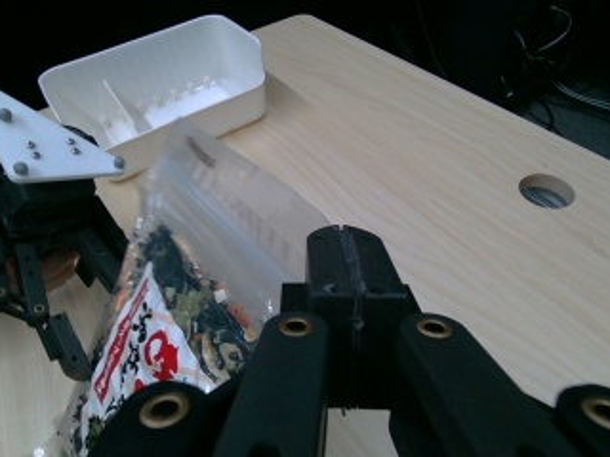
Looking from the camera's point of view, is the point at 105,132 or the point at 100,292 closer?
the point at 100,292

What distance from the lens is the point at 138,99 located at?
0.55m

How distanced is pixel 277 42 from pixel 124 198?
0.39m

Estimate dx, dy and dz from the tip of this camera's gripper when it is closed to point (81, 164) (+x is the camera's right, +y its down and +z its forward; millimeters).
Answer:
(-142, -45, 134)

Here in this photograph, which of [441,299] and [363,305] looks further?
[441,299]

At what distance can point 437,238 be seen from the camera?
0.37 meters

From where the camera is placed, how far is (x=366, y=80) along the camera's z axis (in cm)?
56.6

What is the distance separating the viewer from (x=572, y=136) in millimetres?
1486

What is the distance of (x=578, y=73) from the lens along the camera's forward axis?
1619 mm

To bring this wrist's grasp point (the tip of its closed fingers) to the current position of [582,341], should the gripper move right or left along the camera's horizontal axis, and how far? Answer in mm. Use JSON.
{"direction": "right", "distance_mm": 188}

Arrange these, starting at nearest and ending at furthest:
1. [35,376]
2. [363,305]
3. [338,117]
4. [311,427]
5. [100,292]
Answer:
[311,427] < [363,305] < [35,376] < [100,292] < [338,117]

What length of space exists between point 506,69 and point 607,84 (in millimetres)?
446

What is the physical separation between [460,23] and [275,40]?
967mm

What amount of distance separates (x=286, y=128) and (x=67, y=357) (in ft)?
1.17

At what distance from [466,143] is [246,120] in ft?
0.84

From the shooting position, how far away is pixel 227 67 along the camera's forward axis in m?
0.58

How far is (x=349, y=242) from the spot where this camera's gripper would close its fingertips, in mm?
6

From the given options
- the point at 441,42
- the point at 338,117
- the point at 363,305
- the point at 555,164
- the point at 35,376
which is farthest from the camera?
the point at 441,42

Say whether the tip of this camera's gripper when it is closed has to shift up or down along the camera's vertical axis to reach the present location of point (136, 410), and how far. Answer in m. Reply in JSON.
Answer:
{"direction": "down", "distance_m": 0.018}

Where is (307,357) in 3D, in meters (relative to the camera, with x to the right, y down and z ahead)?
(0.000, 0.020, 0.063)

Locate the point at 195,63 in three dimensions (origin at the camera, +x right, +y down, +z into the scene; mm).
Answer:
(-151, -228, 568)

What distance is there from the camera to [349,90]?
1.825 ft

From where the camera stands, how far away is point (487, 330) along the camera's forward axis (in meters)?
0.30

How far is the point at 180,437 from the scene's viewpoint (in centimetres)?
5.0

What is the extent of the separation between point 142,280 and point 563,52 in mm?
1802

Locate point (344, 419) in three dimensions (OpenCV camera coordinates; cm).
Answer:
(2.5, 12.5, 26.9)

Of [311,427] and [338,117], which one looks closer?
[311,427]
